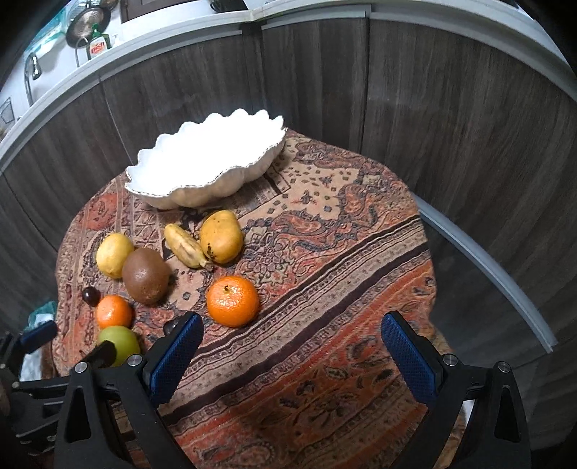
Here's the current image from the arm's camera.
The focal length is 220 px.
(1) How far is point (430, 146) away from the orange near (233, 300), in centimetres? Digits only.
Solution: 35.7
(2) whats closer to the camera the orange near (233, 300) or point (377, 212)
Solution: orange near (233, 300)
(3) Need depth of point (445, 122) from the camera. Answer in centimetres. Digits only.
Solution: 23.2
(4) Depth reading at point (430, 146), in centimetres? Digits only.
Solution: 28.0
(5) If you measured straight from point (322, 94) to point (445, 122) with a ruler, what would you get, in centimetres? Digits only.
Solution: 27.4
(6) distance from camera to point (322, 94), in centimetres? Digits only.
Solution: 39.7
